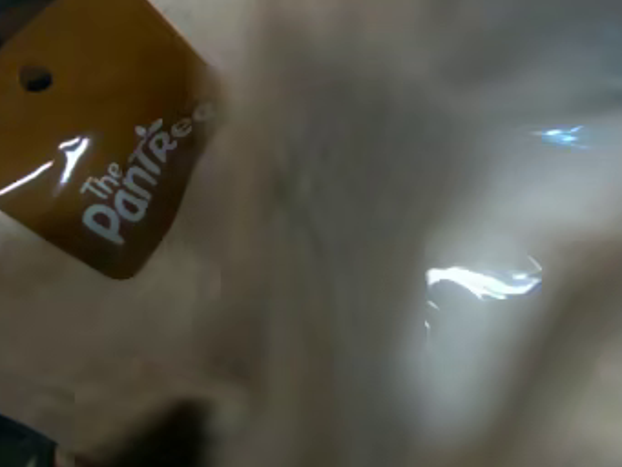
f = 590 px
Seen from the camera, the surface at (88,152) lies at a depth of 0.172 metres.
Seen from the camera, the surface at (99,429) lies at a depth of 0.179 metres.
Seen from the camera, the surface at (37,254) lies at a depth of 0.171 metres.
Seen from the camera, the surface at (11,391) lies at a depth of 0.171 metres.
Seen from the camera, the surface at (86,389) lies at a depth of 0.179 metres.
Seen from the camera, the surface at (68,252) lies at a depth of 0.174 metres.
